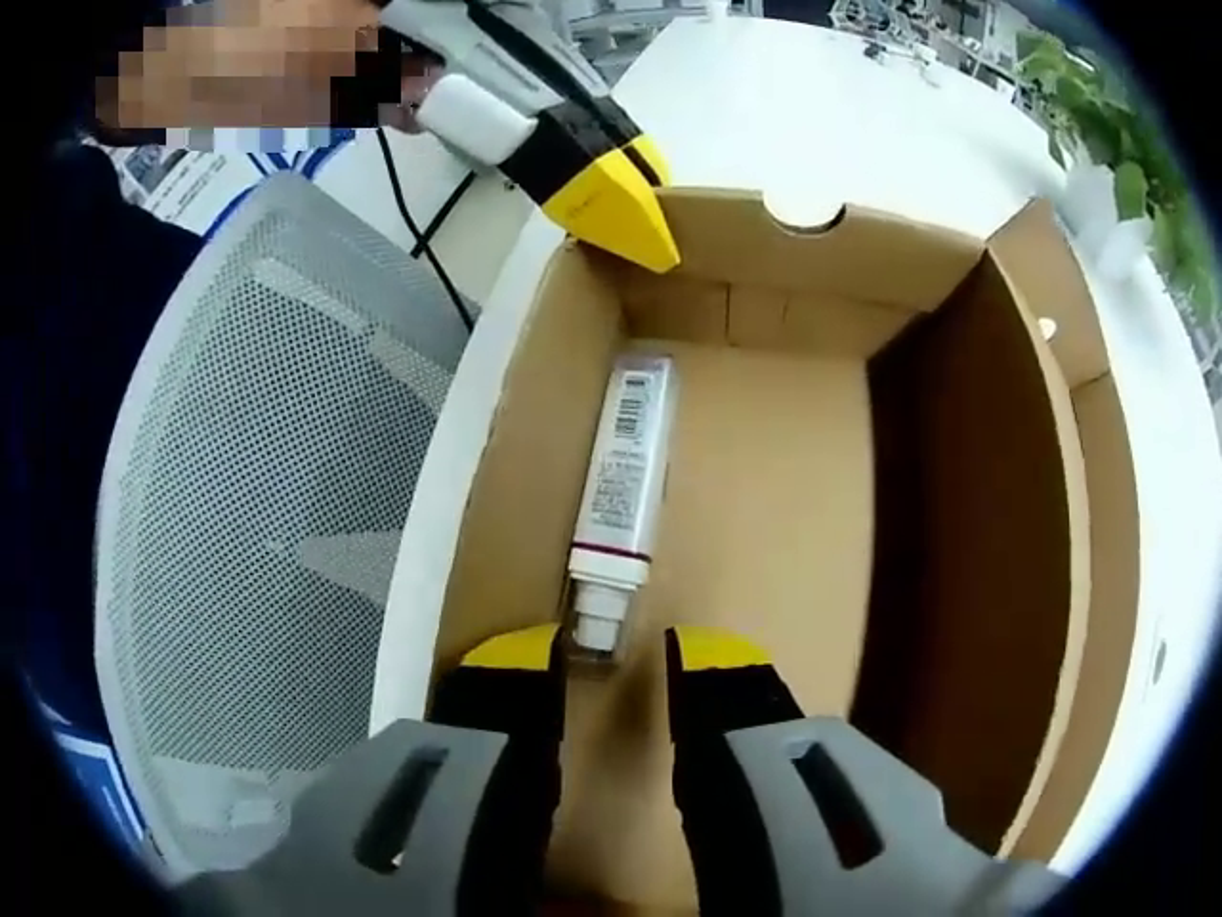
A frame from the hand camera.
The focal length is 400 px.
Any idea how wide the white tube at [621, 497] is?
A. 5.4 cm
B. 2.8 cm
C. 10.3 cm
B

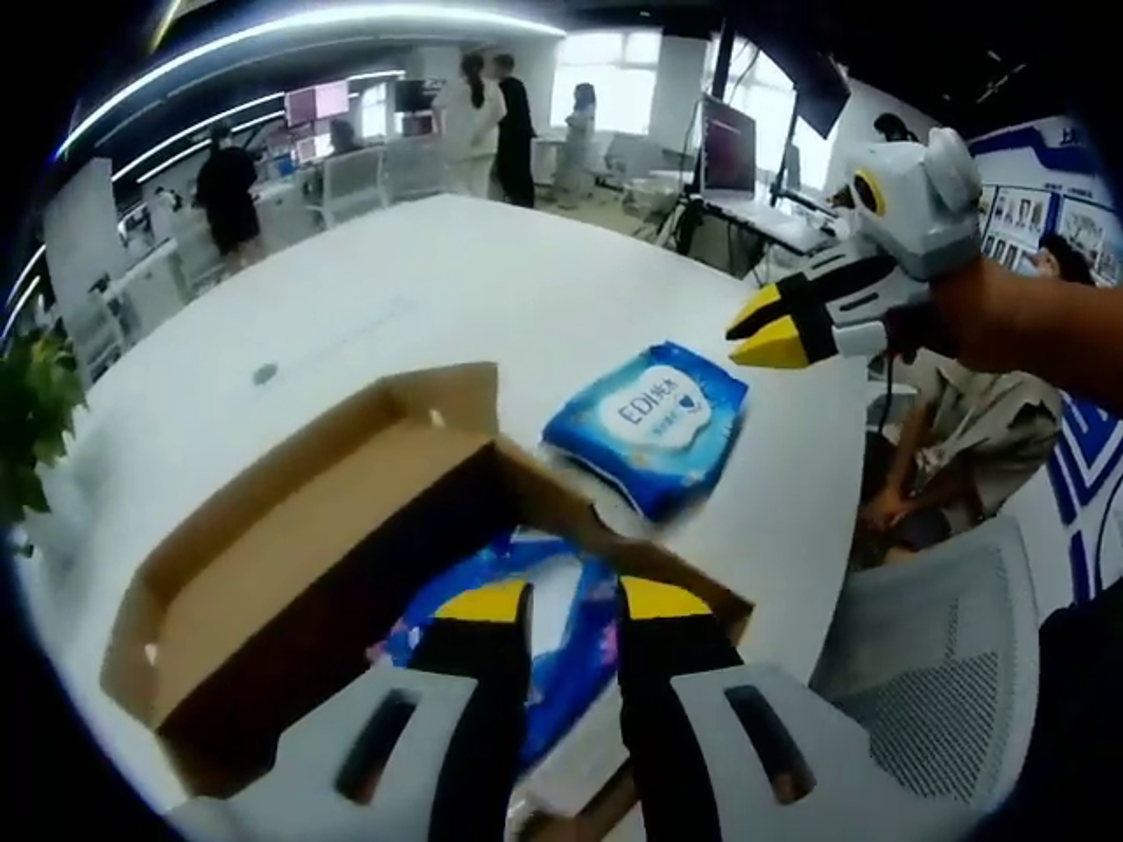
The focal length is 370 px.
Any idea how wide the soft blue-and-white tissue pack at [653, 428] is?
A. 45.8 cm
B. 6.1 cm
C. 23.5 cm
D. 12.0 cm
D

